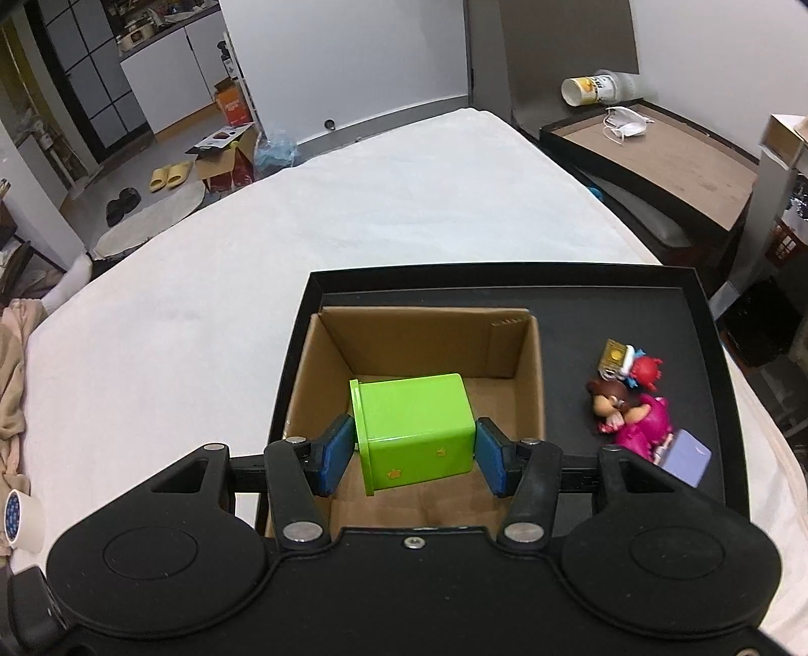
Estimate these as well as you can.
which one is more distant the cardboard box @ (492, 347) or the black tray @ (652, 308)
black tray

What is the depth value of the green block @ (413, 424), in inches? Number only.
5.1

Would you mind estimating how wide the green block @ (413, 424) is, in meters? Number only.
0.041

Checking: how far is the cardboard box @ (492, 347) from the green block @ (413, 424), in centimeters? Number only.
15.2

